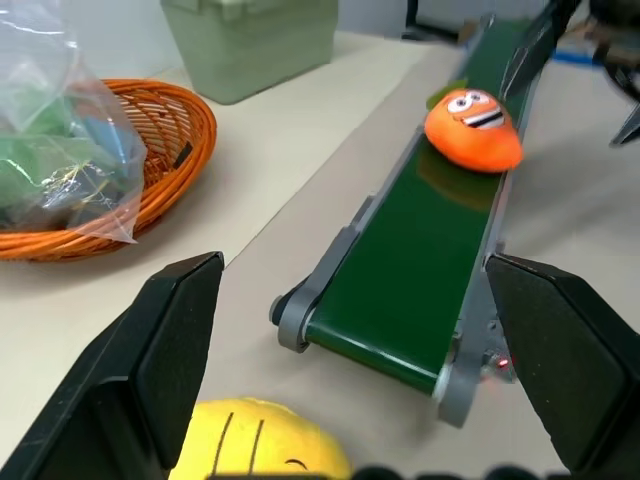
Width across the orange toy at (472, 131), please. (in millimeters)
85 millimeters
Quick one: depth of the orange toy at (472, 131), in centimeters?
32 centimeters
